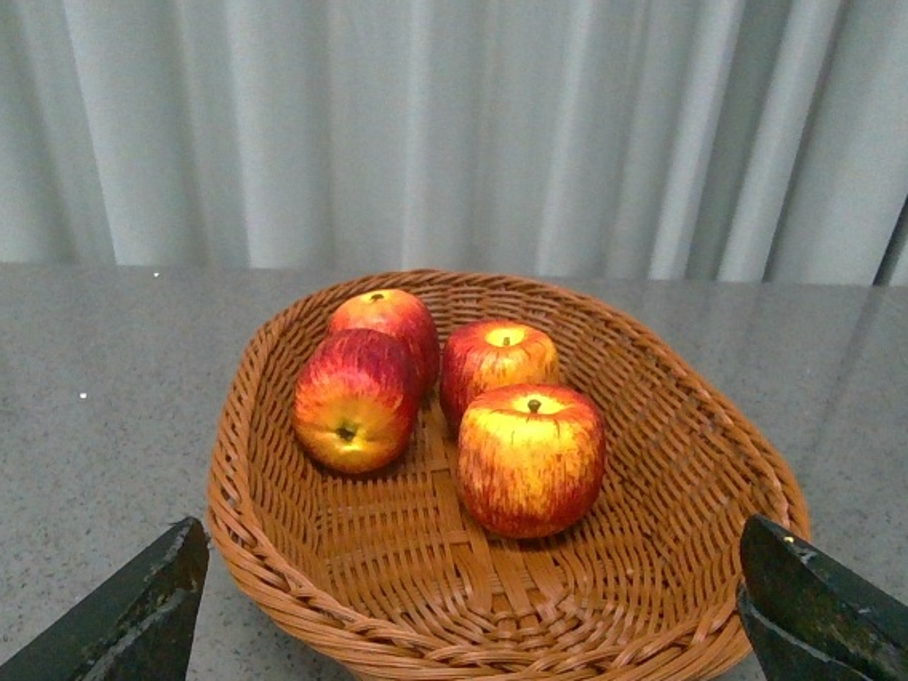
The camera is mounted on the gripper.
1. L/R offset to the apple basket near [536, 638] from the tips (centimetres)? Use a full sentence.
The lateral move that lines the hand up with the apple basket near [536, 638] is 4.1 centimetres to the right.
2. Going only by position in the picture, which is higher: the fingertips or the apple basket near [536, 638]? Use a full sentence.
The fingertips are higher in the picture.
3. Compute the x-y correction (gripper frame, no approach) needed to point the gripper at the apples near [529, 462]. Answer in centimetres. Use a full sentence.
To center the apples near [529, 462] on the tool axis, the gripper moves 4.2 centimetres to the right and 8.6 centimetres down.
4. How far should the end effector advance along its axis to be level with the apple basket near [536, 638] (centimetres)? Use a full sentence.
The approach-axis offset between the TCP and the apple basket near [536, 638] is 8.7 centimetres.
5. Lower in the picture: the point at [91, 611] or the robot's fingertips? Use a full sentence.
The point at [91, 611] is lower in the picture.
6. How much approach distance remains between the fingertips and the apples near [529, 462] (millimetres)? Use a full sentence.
Along where the gripper points, the separation between its tips and the apples near [529, 462] is 135 millimetres.
